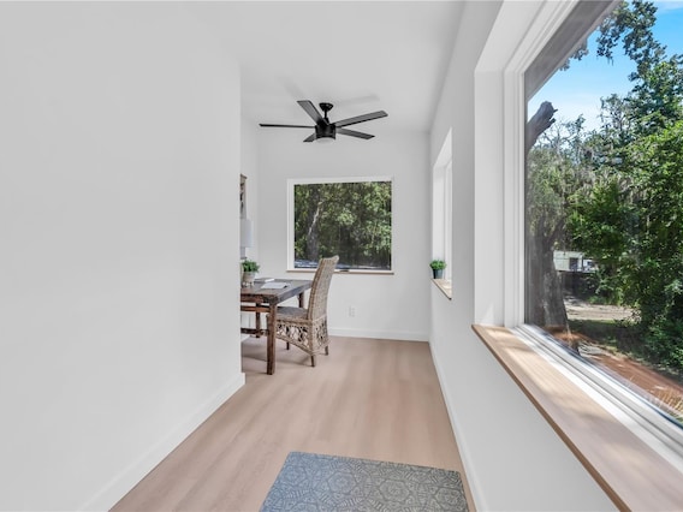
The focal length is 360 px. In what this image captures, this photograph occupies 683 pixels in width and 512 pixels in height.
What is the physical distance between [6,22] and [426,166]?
368 centimetres

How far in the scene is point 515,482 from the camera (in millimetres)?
1113

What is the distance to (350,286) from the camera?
436 cm

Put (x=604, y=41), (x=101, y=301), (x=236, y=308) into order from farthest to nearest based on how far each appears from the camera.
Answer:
(x=236, y=308) > (x=101, y=301) > (x=604, y=41)

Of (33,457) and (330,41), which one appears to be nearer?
(33,457)

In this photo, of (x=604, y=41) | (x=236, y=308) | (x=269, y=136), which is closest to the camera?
(x=604, y=41)

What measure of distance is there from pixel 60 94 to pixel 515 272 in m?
1.92

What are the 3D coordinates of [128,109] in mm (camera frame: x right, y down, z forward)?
(-978, -668, 1606)

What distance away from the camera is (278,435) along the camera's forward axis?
6.80 ft

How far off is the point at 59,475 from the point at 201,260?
1.23 metres

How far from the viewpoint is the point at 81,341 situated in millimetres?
1374

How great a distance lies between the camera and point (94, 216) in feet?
4.69

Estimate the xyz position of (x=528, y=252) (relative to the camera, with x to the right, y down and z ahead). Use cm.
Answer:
(75, -1, 145)

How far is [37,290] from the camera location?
3.97 feet

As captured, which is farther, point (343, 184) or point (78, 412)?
point (343, 184)

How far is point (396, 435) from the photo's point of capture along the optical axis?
6.89 ft

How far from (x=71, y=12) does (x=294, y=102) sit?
2135mm

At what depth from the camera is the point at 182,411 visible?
2018 millimetres

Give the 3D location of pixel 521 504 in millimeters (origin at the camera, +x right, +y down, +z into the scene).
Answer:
(522, 723, 1055)

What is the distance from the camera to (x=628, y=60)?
832 millimetres

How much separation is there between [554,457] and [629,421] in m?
0.19

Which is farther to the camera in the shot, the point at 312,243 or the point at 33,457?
the point at 312,243

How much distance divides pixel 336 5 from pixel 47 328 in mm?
2049
